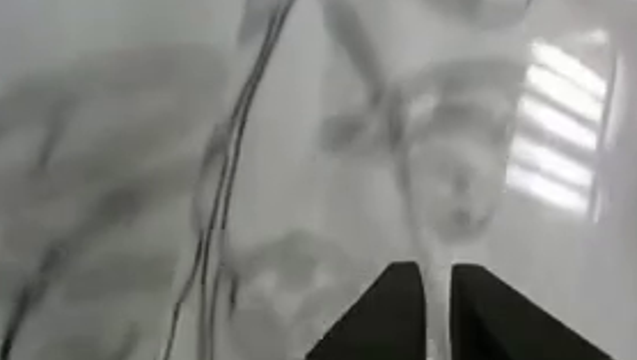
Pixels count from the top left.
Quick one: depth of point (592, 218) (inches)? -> 7.9 inches.
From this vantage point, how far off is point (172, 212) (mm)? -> 126 millimetres.
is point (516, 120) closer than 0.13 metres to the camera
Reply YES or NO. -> NO.
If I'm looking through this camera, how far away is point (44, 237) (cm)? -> 11.4 centimetres.
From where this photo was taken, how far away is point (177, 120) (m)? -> 0.126 metres.
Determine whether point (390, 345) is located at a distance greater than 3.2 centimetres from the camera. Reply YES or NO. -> YES.
